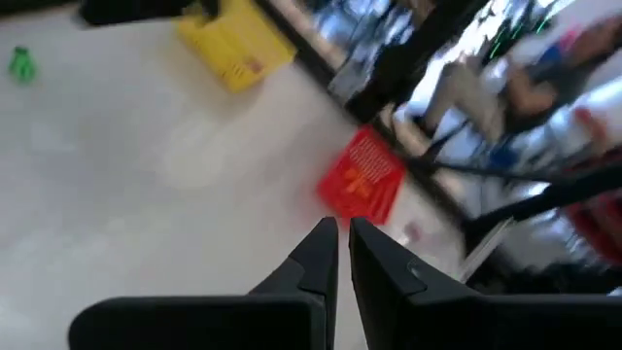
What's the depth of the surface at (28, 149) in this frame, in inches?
10.8 inches.
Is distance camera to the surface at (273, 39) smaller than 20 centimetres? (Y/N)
N.
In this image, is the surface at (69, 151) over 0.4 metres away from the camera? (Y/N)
N.
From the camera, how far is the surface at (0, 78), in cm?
28.2 centimetres.
